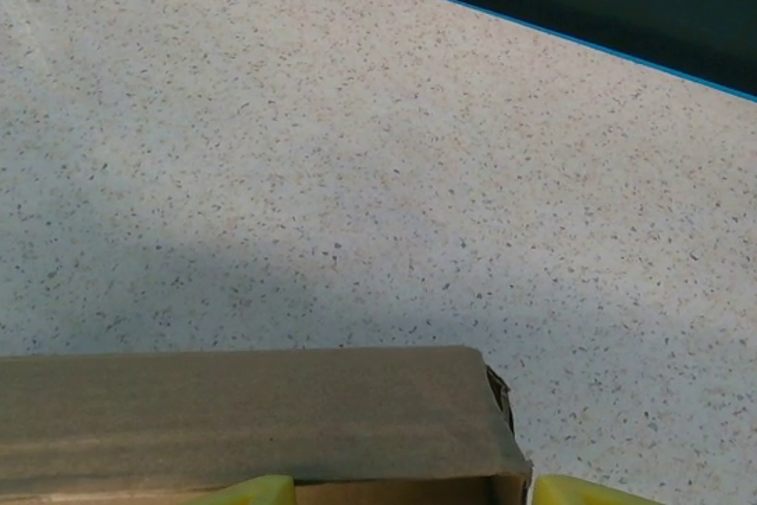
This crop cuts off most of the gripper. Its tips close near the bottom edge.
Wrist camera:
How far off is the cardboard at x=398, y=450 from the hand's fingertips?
0.017 m.

